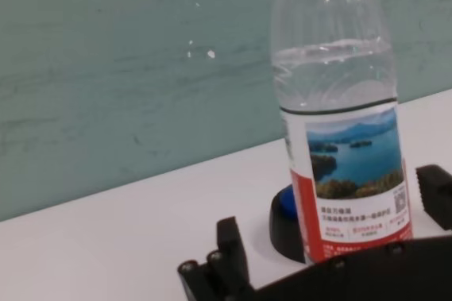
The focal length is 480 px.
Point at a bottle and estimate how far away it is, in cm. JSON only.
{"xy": [334, 72], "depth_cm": 22.8}
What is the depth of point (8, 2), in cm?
46.5
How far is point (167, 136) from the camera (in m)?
0.549
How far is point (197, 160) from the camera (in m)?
0.569
